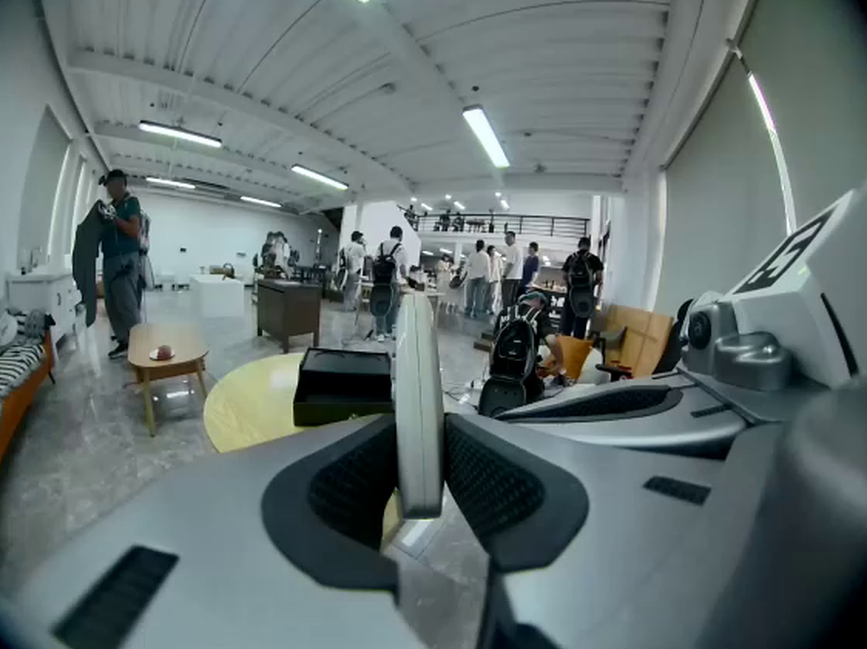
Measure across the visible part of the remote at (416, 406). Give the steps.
Physical span ≈ 2.2 cm
Edges: (394, 406), (443, 406)
Span in the image = 443 - 394 = 49 px
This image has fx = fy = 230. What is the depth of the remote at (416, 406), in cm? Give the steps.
Depth = focal length × physical span / span in the image = 230 × 2.2 / 49 = 10.3 cm
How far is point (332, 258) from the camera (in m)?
5.30
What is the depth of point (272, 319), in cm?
248.0
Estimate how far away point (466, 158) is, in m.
3.32
